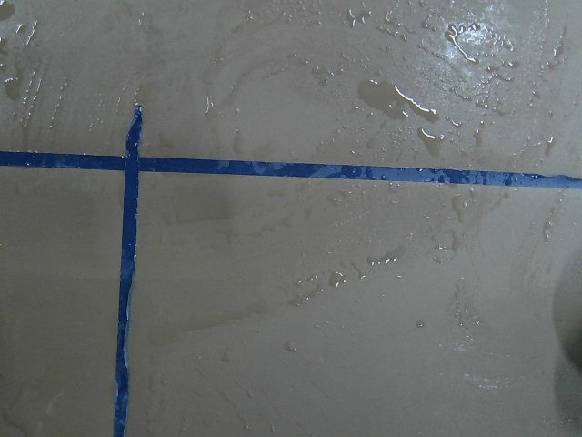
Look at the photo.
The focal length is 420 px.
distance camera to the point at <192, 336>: 29.8 centimeters
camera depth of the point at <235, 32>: 30.5 centimeters
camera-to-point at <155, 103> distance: 30.1 centimeters
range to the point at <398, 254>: 30.8 centimeters
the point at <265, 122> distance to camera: 30.5 centimeters
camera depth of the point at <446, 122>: 31.3 centimeters
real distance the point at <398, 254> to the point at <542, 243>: 10.9 centimeters
